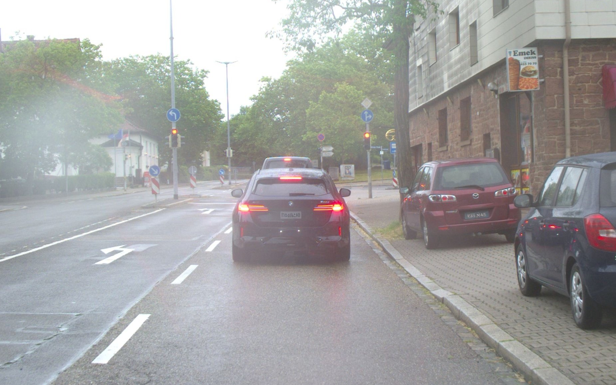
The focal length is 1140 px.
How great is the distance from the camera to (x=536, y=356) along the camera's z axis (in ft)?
28.3

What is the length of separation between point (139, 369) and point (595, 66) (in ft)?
55.6

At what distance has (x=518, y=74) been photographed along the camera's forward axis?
23531 mm

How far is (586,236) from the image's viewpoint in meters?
9.20

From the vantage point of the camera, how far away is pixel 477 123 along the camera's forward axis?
33.2m

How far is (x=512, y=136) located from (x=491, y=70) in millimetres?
2028

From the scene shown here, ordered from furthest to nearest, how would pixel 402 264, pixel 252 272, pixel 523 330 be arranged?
pixel 402 264
pixel 252 272
pixel 523 330

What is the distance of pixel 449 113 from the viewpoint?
3716 cm

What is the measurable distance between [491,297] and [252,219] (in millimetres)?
5856

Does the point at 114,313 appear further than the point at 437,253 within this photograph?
No

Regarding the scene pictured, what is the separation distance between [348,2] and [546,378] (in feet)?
62.0

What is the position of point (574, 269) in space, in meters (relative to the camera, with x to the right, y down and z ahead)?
(2.26, 0.65, 9.66)

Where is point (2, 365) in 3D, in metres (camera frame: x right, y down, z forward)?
(-2.35, 1.32, 8.77)

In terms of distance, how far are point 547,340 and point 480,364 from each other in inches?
28.1

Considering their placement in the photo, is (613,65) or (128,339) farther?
(613,65)

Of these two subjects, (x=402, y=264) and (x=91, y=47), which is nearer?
(x=402, y=264)

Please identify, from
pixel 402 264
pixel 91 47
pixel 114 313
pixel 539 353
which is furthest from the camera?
pixel 91 47

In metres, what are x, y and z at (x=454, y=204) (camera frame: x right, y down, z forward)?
(2.45, 0.20, 19.10)

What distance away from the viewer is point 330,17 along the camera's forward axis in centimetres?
2516

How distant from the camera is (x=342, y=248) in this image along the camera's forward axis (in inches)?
685

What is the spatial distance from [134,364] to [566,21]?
1652 cm

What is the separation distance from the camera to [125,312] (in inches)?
469

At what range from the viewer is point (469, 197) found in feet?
62.6
